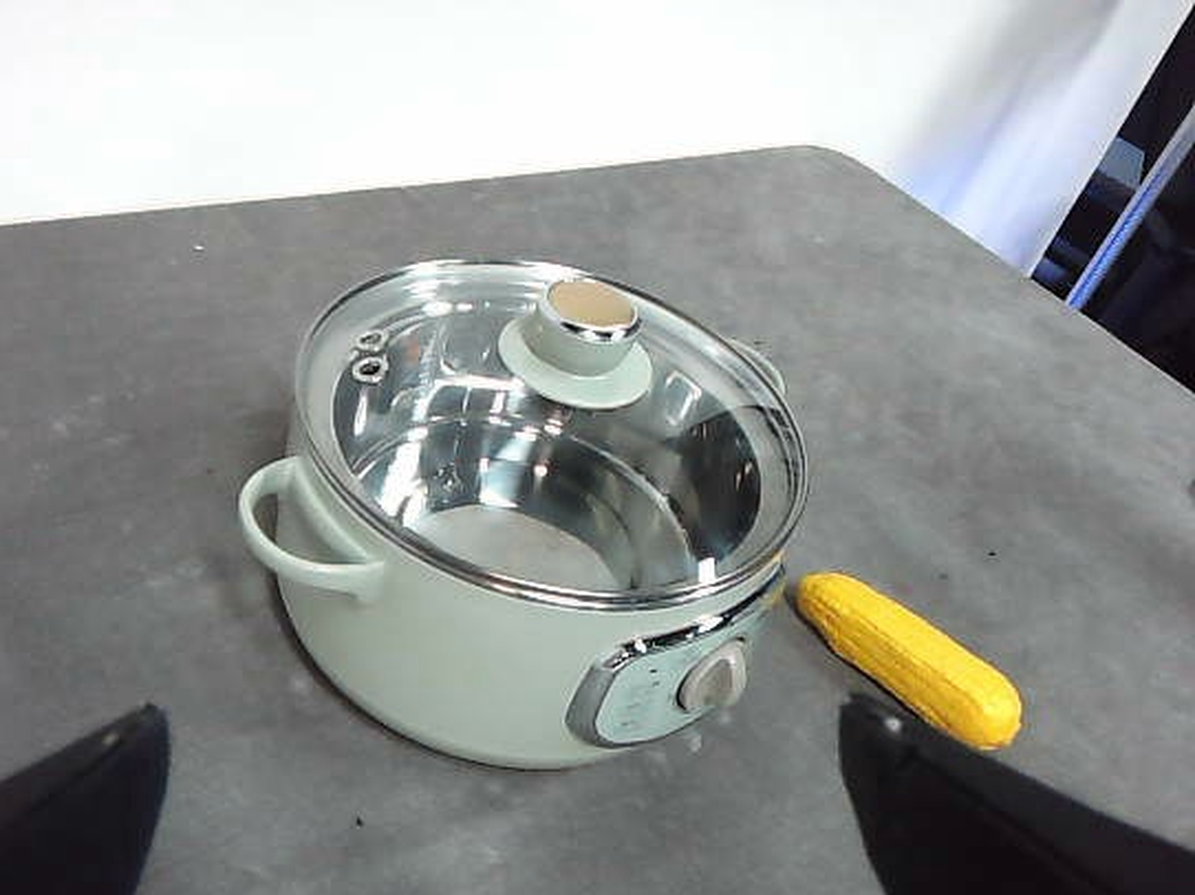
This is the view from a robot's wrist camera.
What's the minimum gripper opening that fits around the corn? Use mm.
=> approximately 42 mm
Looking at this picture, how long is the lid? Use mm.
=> approximately 235 mm
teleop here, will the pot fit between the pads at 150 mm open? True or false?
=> false
